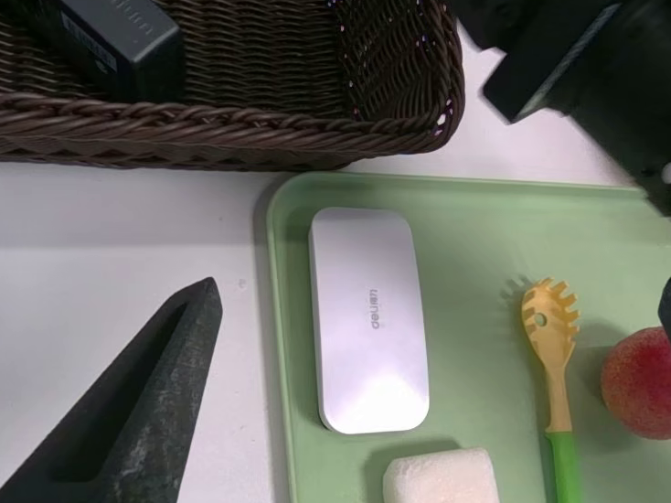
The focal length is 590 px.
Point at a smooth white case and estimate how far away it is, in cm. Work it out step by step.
Position in the image: (367, 295)
Opposite edges: (360, 208), (376, 432)
Size in pixels = sqrt((376 - 360)**2 + (432 - 208)**2) = 225 px
Actual size ~ 13.0 cm
Distance = focal length * actual size / size in pixels = 590 * 13.0 / 225 = 34.1 cm
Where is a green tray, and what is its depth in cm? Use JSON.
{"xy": [505, 234], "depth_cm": 41.5}
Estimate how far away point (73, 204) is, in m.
0.327
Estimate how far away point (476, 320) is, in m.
0.386
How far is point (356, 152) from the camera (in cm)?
29.1
